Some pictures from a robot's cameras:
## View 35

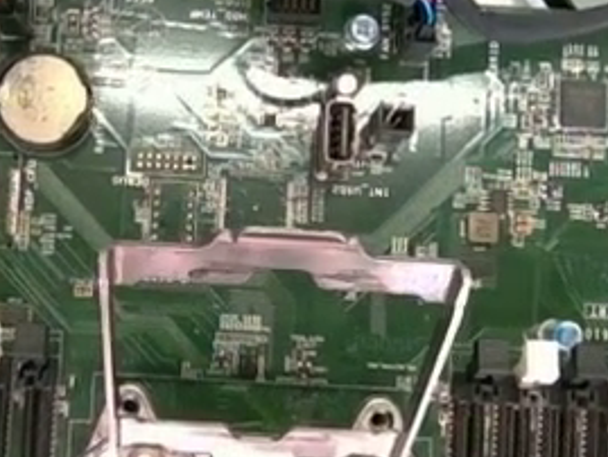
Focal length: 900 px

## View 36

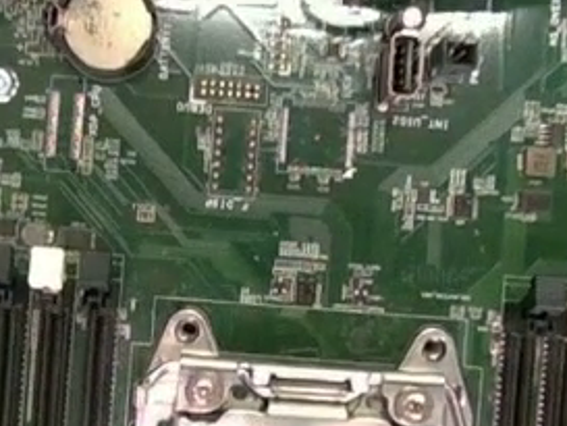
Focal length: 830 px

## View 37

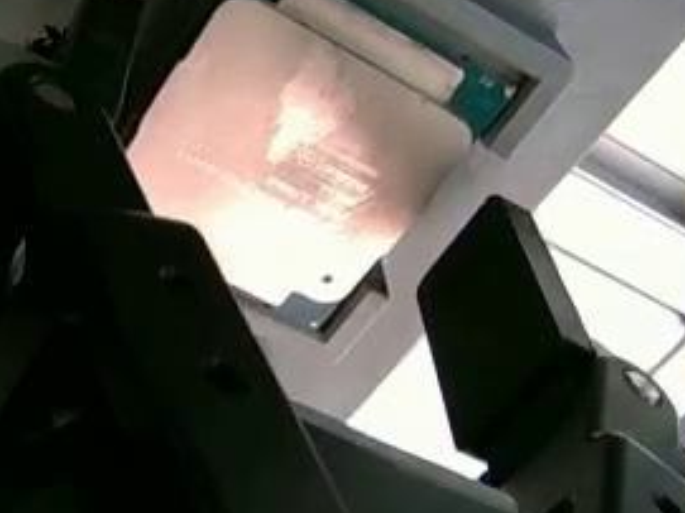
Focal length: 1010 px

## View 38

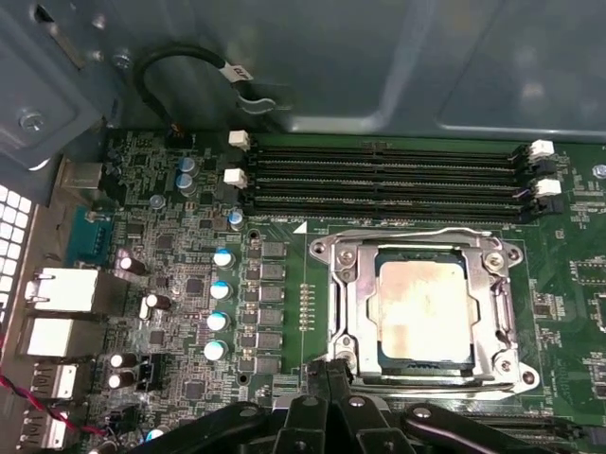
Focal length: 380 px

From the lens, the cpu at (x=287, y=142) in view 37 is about 14.4 centimetres away.
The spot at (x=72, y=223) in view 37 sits 8.9 centimetres from the camera.
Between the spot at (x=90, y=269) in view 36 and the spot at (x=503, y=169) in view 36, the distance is 9.6 centimetres.
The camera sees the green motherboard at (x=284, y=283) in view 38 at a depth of 17.7 centimetres.
